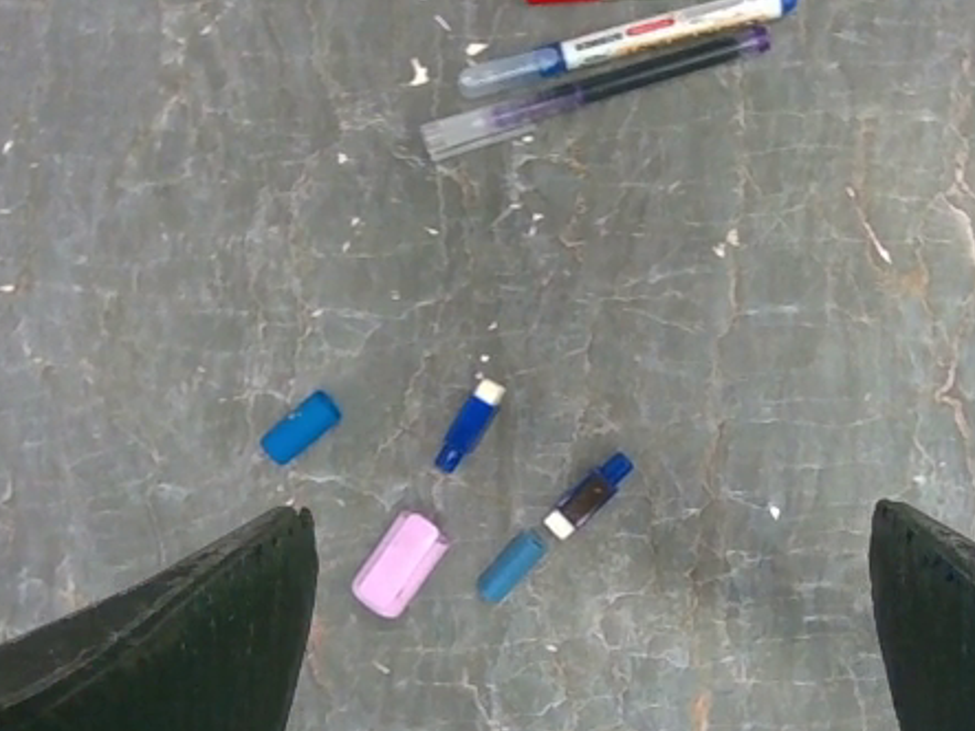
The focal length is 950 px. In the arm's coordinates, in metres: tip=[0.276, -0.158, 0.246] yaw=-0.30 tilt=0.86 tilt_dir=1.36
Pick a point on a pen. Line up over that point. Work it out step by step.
Pen: at (498, 122)
Where the gripper would land: (658, 437)
Offset right in the image ≈ -0.062 m
Offset up in the image ≈ 0.125 m
Image right, in the arm's axes = (cos(yaw), sin(yaw)) = (cos(-0.30), sin(-0.30)) = (0.955, -0.296)
Image up, in the arm's axes = (-sin(yaw), cos(yaw)) = (0.296, 0.955)
Move = offset right × image right + offset up × image up = -0.062 × (0.955, -0.296) + 0.125 × (0.296, 0.955) = (-0.022, 0.138) m
Target = tip + move = (0.276, -0.158) + (-0.022, 0.138) = (0.254, -0.020) m
Length of the move = √((-0.022)² + 0.138²) = 0.140 m
Lined up before moving (within 0.02 m)? 0.140 ≥ 0.02, so no
